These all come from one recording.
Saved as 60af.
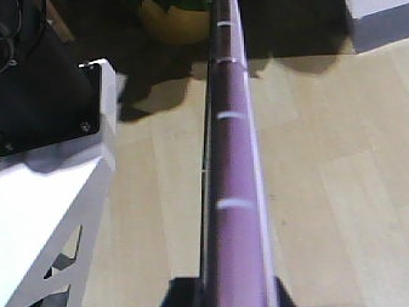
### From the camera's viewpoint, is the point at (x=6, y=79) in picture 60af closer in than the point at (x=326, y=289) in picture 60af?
Yep.

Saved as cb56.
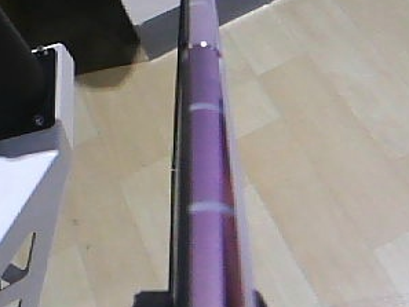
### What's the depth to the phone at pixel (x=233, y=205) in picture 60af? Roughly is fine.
4 inches.

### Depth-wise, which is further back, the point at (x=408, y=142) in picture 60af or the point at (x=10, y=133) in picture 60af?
The point at (x=408, y=142) in picture 60af.

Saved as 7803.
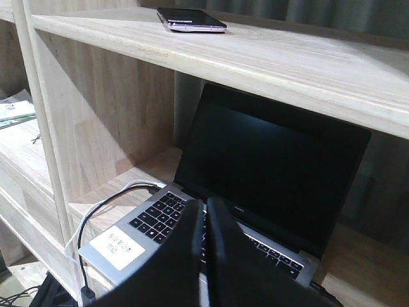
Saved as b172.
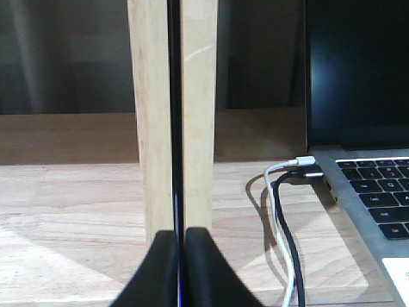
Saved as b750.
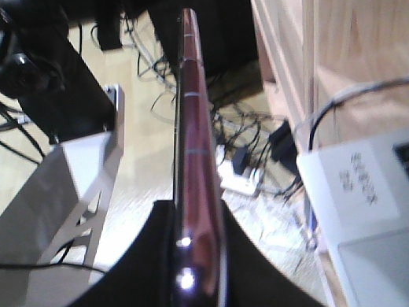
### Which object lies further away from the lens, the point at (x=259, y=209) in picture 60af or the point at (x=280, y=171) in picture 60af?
The point at (x=280, y=171) in picture 60af.

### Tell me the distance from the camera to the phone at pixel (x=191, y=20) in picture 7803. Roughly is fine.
16 inches.

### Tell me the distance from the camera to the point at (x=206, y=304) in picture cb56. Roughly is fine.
4 inches.

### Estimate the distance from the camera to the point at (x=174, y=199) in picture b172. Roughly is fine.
8 inches.

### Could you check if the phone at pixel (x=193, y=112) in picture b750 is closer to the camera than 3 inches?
Nope.

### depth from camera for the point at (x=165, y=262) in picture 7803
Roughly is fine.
3 inches.

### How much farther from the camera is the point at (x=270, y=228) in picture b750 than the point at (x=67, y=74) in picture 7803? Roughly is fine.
27 inches.

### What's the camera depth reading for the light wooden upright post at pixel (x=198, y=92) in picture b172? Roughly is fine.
7 inches.

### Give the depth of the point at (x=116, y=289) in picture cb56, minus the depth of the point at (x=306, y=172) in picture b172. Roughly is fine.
37 inches.

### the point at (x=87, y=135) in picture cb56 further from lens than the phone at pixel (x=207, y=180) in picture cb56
Yep.

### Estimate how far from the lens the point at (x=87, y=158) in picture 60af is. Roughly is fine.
19 inches.

